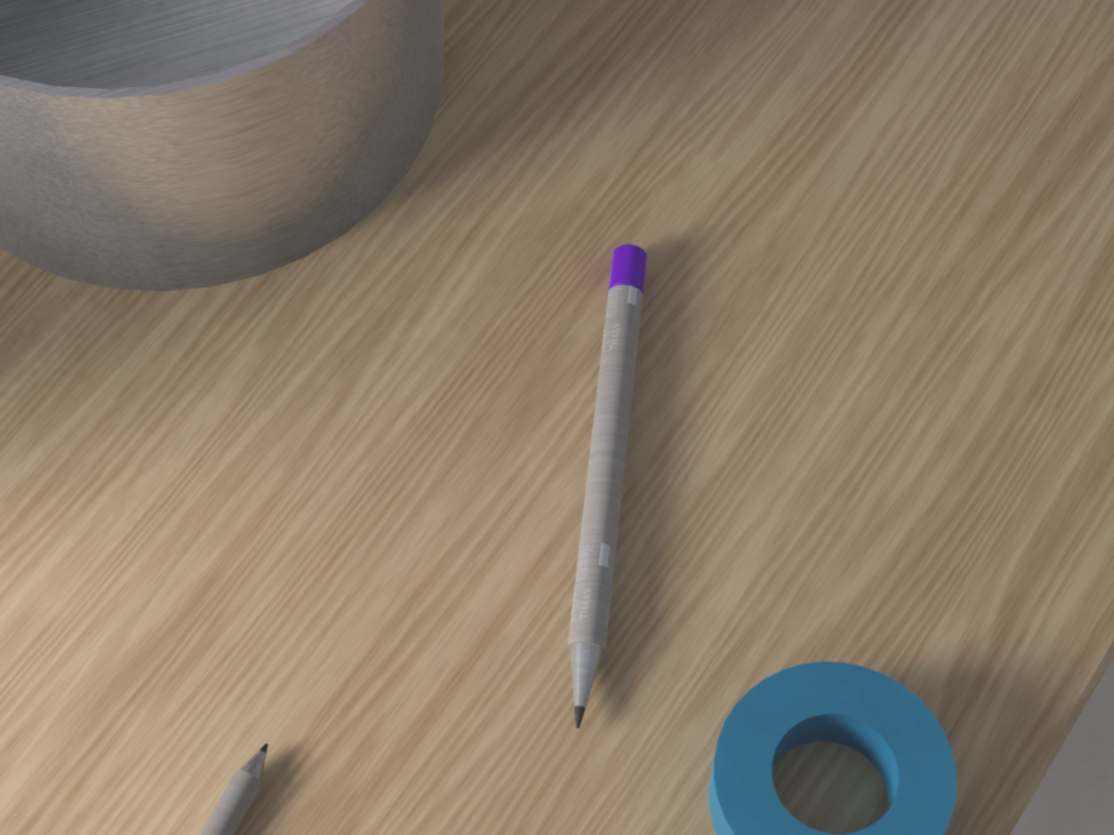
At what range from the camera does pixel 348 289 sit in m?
0.668

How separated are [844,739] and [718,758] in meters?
0.039

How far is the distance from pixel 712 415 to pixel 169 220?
162 mm

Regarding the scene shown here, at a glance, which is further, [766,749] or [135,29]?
[135,29]

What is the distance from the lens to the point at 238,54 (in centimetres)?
70.5

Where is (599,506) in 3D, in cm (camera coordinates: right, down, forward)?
(1.1, 2.4, 62.2)

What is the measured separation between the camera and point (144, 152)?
0.605 m

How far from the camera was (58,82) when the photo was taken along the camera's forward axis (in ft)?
2.294

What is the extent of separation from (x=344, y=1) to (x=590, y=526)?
0.201 m

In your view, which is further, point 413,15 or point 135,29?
point 135,29

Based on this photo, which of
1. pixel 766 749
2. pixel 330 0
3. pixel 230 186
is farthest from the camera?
pixel 330 0

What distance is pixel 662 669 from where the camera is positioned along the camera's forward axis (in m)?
0.610

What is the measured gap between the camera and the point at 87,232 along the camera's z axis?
0.641 metres

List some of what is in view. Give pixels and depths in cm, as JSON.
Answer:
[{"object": "pen", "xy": [605, 471], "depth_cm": 62.8}]

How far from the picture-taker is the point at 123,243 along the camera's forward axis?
0.645m

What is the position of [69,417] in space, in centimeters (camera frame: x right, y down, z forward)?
(-13.8, 0.0, 64.6)

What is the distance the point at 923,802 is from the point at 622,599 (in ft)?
0.327

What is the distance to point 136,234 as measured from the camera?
64.0cm
